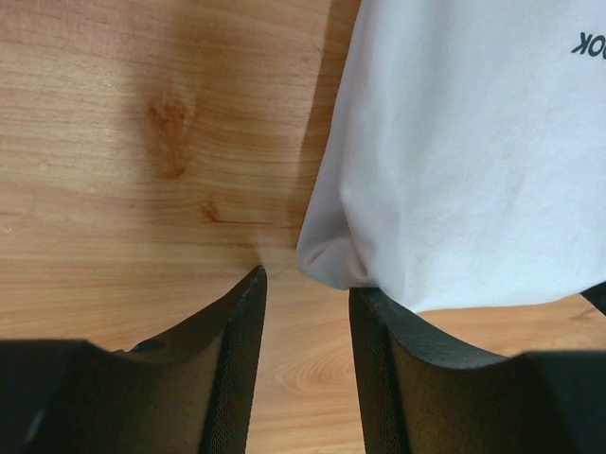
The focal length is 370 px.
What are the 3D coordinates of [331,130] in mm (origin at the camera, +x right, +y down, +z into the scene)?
(8, -34, 126)

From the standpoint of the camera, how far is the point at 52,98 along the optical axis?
0.330 feet

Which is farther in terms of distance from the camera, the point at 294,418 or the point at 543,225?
the point at 294,418

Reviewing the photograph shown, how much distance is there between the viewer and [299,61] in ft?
0.38

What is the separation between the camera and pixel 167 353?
6.9 cm

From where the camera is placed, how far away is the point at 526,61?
0.11 m

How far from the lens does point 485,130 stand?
120 mm

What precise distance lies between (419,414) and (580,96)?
11.8cm

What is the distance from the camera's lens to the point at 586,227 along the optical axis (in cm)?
14.5

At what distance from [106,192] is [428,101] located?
4.15 inches

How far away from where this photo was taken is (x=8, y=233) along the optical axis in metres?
0.12

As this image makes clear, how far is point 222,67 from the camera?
0.11 meters

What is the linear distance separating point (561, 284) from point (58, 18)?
0.20m

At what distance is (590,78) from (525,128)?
0.077 feet

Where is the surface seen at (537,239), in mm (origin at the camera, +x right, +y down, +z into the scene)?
(89, 4, 143)

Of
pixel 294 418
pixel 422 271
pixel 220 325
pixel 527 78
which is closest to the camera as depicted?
pixel 220 325

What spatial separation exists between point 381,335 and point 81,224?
101mm

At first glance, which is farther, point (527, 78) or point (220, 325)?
point (527, 78)

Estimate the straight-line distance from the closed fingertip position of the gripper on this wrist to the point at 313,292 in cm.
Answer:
1.9

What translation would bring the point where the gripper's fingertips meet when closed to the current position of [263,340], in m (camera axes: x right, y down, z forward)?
(-0.020, 0.031, 0.023)

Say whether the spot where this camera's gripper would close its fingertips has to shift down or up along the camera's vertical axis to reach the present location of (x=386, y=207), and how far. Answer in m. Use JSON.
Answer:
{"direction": "up", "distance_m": 0.028}

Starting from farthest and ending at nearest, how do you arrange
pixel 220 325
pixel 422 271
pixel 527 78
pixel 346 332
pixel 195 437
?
pixel 346 332 > pixel 422 271 > pixel 527 78 > pixel 220 325 > pixel 195 437

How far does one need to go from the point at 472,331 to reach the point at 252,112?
18.2 centimetres

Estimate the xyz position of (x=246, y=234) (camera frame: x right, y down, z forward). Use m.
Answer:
(-0.024, 0.002, 0.140)

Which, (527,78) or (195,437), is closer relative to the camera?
(195,437)

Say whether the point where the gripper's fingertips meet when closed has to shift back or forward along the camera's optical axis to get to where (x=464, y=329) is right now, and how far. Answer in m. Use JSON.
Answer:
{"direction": "forward", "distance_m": 0.067}

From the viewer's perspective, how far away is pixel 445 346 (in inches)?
2.97
